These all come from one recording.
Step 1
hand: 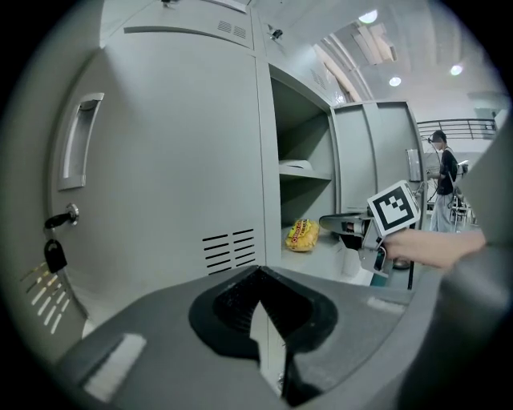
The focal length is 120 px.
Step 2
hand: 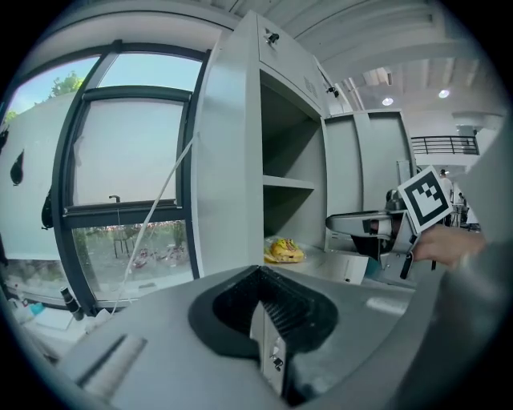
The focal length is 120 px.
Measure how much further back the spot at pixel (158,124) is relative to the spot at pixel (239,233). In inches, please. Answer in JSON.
{"value_in": 15.9}
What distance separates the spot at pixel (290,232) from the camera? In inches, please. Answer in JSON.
{"value_in": 18.2}
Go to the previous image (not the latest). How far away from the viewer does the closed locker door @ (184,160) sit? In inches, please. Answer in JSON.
{"value_in": 4.2}
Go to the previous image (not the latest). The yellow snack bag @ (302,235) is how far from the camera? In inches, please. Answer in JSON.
{"value_in": 10.9}
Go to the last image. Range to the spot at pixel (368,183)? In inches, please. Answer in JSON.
{"value_in": 9.8}
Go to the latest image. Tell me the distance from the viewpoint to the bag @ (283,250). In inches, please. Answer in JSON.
{"value_in": 11.2}
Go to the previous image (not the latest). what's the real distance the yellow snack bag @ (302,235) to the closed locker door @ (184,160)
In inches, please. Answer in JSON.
{"value_in": 10.9}
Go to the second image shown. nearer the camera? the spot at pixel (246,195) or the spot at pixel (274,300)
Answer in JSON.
{"value": "spot at pixel (274,300)"}
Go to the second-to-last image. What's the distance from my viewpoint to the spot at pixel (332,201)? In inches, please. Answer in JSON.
{"value_in": 14.6}
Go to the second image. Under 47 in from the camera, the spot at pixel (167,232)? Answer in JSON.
{"value": true}
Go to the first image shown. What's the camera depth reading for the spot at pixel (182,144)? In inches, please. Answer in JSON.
{"value_in": 4.1}
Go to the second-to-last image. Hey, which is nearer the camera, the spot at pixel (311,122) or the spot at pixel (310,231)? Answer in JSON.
{"value": "spot at pixel (310,231)"}
